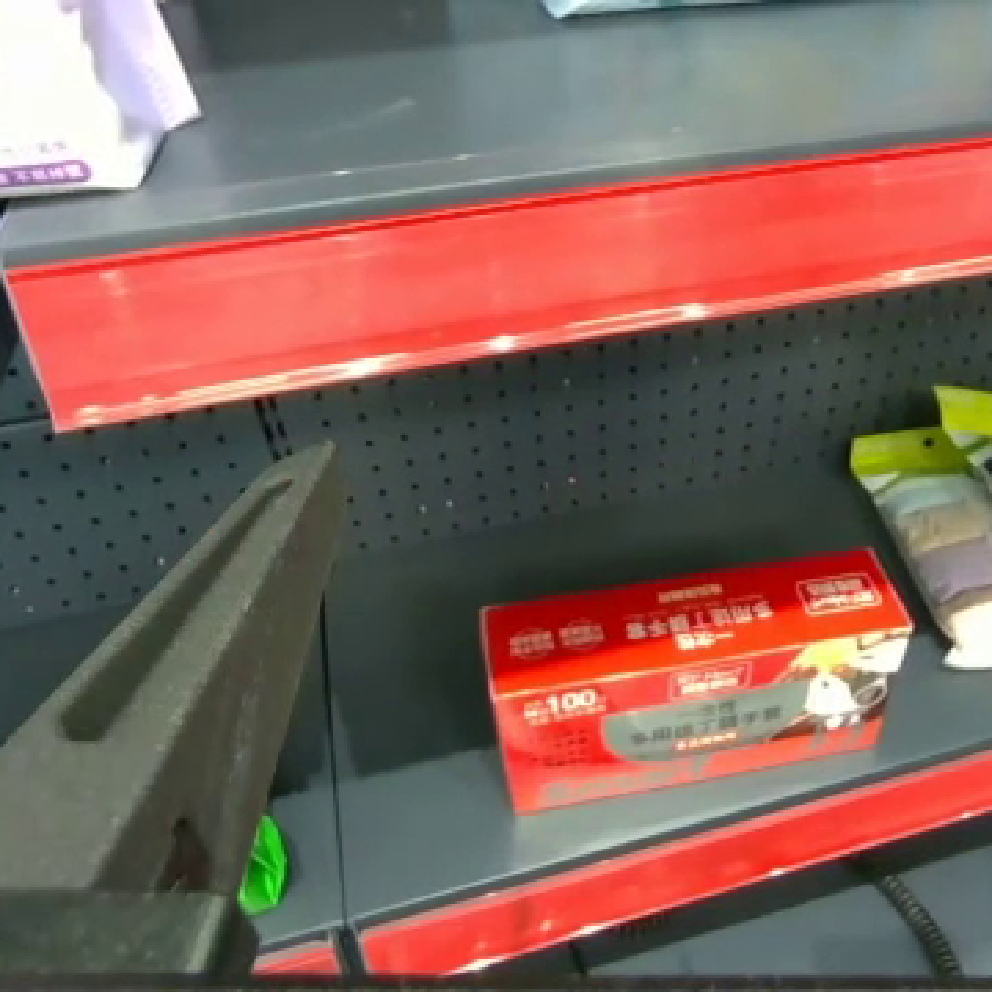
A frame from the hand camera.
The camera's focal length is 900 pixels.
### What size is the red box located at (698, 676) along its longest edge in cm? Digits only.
23.3

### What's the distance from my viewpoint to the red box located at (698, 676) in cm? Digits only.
49.3

